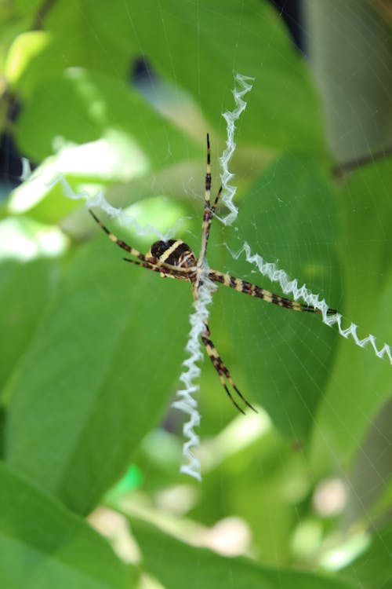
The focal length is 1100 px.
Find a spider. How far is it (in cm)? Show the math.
Pixel: (193, 272)
Endpoints: (92, 211), (256, 411)
Span in the image = √((256 − 92)² + (411 − 211)²) = 259 px
True span ≈ 6.4 cm
Distance from the camera = focal length × true span ÷ span in the image = 1100 × 6.4 ÷ 259 = 27.2 cm
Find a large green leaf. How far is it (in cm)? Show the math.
Pixel: (95, 374)
Endpoints: (50, 489), (137, 268)
Span in the image = √((137 − 50)² + (489 − 268)²) = 238 px
True span ≈ 5.1 cm
Distance from the camera = focal length × true span ÷ span in the image = 1100 × 5.1 ÷ 238 = 23.6 cm
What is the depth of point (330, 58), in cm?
24.4
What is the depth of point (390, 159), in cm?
23.2
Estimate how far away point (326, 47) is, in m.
0.245
